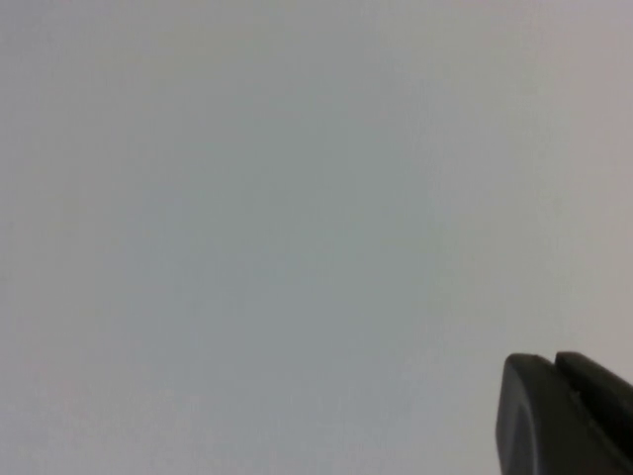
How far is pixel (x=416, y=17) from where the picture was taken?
38.7 centimetres

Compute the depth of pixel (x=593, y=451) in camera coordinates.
7.9 centimetres

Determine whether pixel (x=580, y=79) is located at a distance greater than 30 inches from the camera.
no

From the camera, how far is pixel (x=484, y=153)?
38.5 centimetres

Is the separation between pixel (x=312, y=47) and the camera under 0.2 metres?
no

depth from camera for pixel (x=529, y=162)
38.4 centimetres

